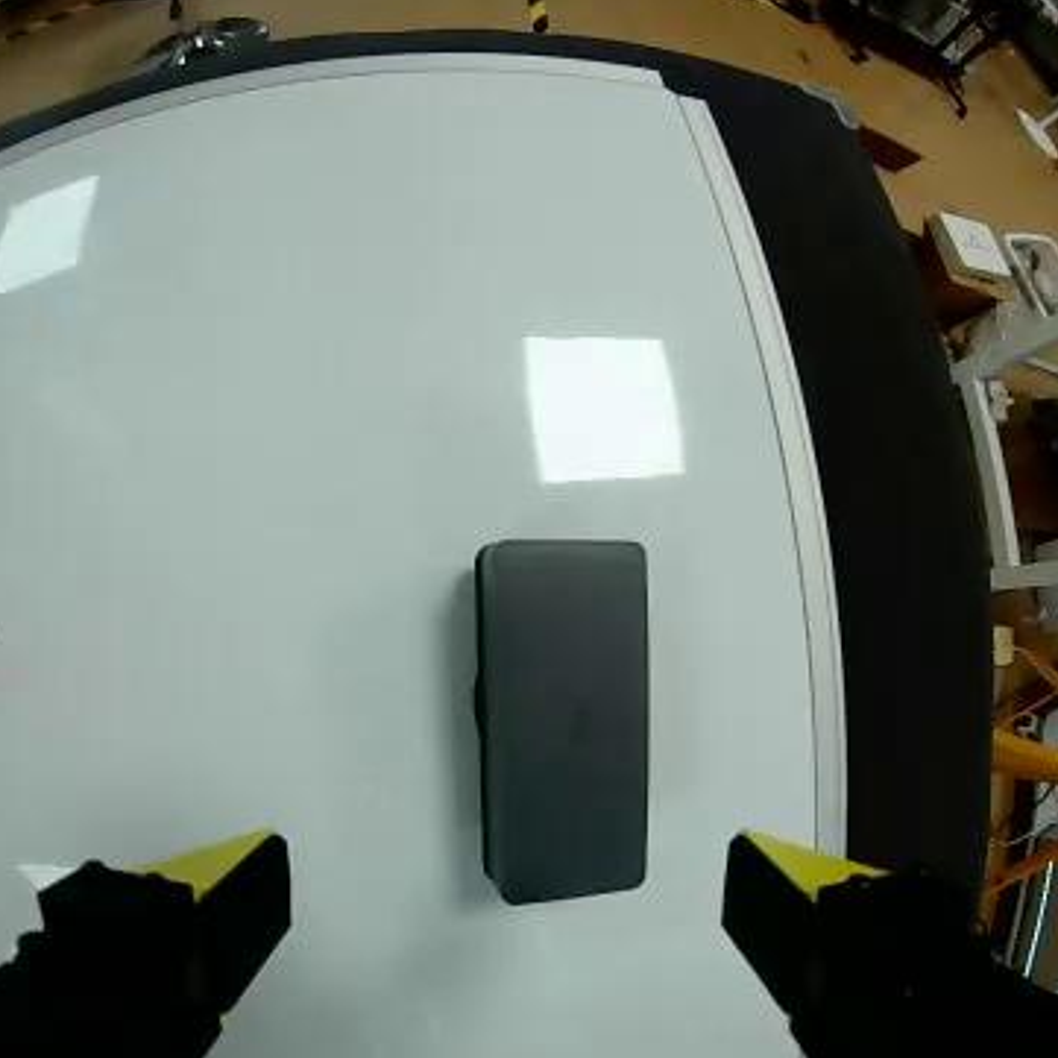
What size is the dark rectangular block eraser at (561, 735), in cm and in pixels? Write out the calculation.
Physical span ≈ 10.7 cm
Opposite edges: (561, 543), (561, 898)
Apparent span = 898 - 543 = 355 px
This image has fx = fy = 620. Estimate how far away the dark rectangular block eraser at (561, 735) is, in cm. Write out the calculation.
Depth = focal length × physical span / apparent span = 620 × 10.7 / 355 = 18.7 cm
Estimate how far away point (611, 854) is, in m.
0.177
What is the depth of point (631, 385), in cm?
22.0
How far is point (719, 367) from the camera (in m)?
0.226
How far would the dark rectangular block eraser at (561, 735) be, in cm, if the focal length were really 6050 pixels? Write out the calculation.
Depth = focal length × physical span / apparent span = 6050 × 10.7 / 355 = 182.4 cm
